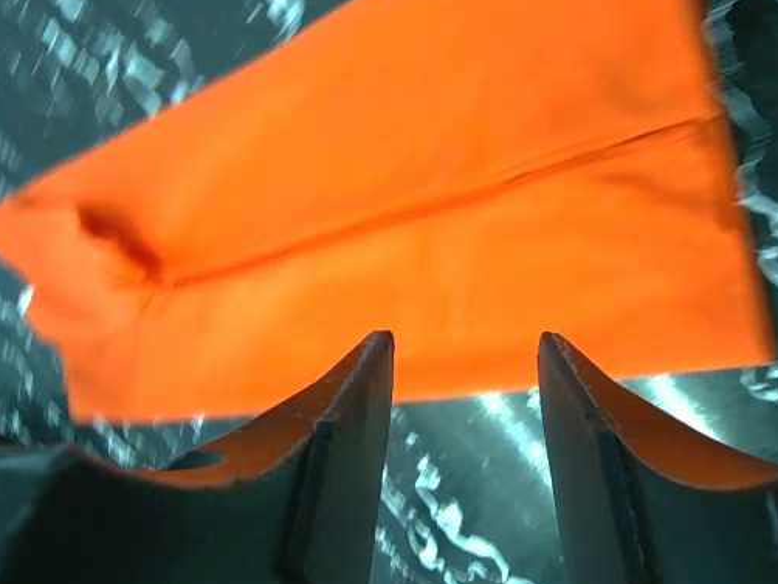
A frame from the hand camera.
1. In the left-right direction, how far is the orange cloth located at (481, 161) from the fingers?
0.007m to the right.
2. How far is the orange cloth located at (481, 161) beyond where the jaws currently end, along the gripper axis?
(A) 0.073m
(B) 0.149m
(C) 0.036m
B
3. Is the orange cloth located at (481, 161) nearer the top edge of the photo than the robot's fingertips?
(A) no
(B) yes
B
